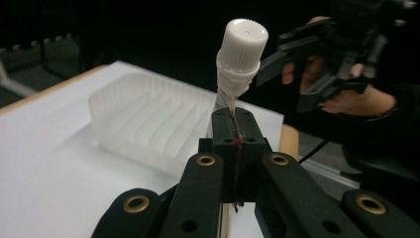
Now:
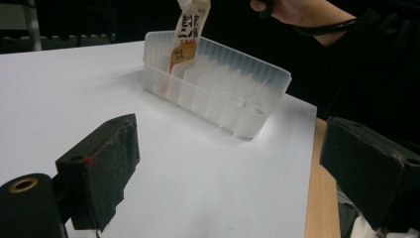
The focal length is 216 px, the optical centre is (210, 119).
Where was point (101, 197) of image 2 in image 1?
on the gripper
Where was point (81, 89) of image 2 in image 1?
[33, 168]
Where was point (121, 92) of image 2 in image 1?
[76, 159]
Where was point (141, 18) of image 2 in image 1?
[102, 19]
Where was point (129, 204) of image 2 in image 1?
out of view
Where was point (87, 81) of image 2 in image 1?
[39, 154]
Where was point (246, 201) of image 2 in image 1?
out of view
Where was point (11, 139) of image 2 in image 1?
out of view
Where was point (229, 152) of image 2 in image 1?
hidden
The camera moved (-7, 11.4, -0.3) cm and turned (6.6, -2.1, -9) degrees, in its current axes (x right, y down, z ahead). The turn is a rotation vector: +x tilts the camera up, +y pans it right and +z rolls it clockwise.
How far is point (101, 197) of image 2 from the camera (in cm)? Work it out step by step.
Same point in image 1: it moves with the camera, so can't triangulate
Depth ≈ 6.6 cm
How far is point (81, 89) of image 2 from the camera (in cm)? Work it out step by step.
Same point in image 1: (33, 168)
Lens distortion: small
With the camera's turn undone = (33, 168) rotated by (-6.6, 2.1, 9) degrees = (34, 165)
Disparity in y = 165 − 89 = 76 px
Pixels from centre = 165 − 119 = 46 px
Depth = (focal length × move down − pixels from centre × move ahead) / disparity = (216 × 11.4 − 46 × (-0.3)) / 76 = (2462.4 − (-13.8)) / 76 = 2476.2 / 76 = 32.6 cm
